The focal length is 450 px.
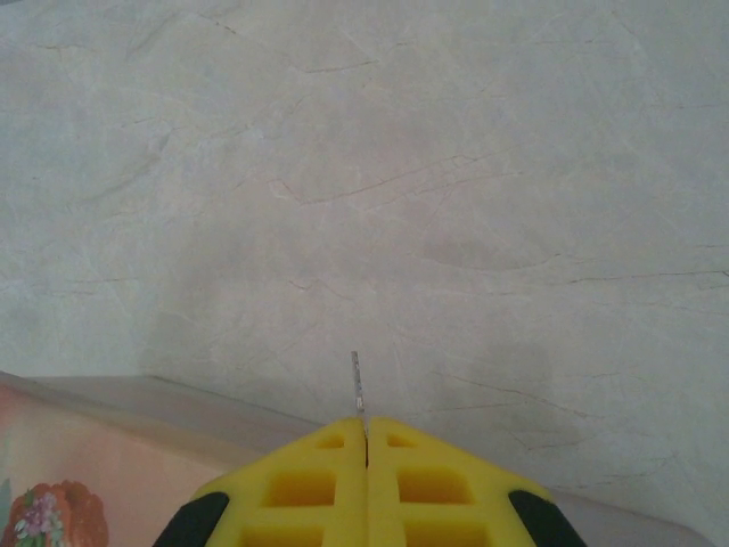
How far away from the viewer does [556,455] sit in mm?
155

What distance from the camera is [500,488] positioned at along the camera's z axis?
0.211 ft

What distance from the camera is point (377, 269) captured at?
0.620 feet

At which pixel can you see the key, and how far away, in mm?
(357, 382), 181 mm

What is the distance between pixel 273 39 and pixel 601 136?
0.545 feet

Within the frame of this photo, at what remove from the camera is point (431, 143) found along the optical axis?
193 millimetres

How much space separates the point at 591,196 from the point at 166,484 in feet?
0.551

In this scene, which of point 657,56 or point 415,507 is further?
point 657,56

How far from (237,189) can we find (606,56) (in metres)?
0.171

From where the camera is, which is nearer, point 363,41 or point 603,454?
point 603,454

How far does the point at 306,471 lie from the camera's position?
0.072 metres

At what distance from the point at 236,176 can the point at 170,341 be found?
8.6 centimetres

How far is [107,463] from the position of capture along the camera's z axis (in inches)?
4.32

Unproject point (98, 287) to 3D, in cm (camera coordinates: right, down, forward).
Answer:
(-13.7, 0.7, 23.3)

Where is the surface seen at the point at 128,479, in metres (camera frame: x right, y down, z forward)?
(-0.056, 0.049, 0.107)

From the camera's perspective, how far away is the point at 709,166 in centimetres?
15.9

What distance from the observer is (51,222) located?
0.253 meters

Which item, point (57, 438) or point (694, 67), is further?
point (694, 67)
